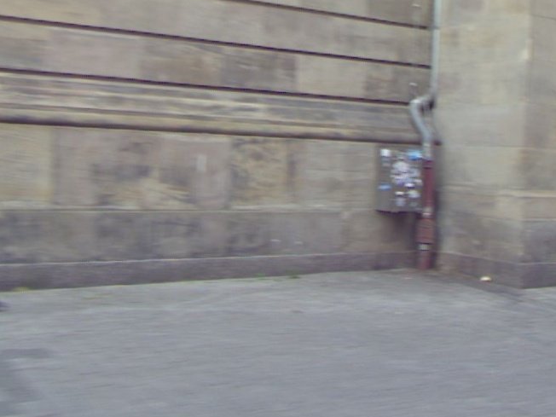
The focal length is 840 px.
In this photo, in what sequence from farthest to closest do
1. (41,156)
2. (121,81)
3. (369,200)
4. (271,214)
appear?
(369,200) > (271,214) > (121,81) > (41,156)

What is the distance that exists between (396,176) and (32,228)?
13.9 ft

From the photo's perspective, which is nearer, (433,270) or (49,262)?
(49,262)

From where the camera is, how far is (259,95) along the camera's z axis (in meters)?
9.27

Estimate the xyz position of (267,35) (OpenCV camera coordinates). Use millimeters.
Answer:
(-130, -1842, 9223)

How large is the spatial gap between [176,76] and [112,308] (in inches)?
103

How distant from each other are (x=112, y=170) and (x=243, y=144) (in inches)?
58.9

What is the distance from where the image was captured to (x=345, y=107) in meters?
9.89

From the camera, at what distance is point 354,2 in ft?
32.5

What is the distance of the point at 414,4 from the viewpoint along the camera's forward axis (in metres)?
10.5

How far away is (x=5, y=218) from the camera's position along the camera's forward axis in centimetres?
744

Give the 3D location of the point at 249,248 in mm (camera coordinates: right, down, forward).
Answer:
(-319, 406, 8986)

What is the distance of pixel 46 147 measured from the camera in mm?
7661

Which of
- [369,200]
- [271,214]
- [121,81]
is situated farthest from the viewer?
[369,200]

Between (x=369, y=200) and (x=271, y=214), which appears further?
(x=369, y=200)

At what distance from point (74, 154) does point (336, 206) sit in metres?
3.17

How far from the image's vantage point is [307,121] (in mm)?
9500

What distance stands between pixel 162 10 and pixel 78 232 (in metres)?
2.37

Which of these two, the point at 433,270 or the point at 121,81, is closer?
the point at 121,81

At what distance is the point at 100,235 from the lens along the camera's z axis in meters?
7.98

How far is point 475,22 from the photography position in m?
9.90

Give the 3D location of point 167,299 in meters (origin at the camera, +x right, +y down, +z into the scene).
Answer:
(-1.01, 0.79, 7.62)

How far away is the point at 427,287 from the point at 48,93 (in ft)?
14.3
